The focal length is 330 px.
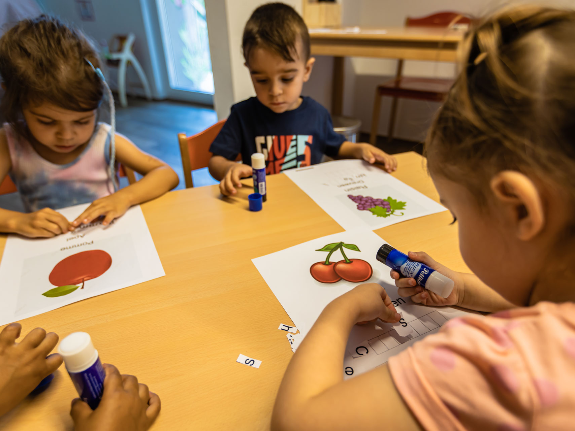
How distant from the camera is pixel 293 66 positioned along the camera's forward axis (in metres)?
1.02

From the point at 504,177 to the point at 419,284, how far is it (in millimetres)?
261

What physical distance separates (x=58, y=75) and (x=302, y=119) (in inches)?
28.2

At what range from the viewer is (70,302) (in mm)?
511

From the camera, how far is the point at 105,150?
3.28ft

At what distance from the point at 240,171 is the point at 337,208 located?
0.93 ft

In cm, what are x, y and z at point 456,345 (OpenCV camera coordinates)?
(14, 11, 27)

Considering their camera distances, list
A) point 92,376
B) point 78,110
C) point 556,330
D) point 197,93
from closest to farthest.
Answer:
point 556,330 → point 92,376 → point 78,110 → point 197,93

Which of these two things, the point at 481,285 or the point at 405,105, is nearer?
the point at 481,285

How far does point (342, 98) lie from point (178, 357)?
2579 millimetres

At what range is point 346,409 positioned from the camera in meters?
0.30

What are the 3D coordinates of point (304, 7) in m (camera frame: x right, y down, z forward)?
(0.11, -1.26, 2.01)

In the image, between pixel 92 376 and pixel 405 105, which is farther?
pixel 405 105

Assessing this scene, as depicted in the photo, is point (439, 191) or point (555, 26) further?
point (439, 191)

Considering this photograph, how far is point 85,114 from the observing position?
0.86 m

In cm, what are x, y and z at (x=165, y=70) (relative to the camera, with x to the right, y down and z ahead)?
(-158, -189, 437)

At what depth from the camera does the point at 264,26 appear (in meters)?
0.99

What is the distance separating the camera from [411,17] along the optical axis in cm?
277

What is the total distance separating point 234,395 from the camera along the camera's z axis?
0.38 m

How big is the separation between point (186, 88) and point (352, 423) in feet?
15.4

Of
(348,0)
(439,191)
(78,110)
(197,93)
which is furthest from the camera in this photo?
(197,93)

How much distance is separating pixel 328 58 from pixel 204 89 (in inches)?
90.9

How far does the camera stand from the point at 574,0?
36 cm
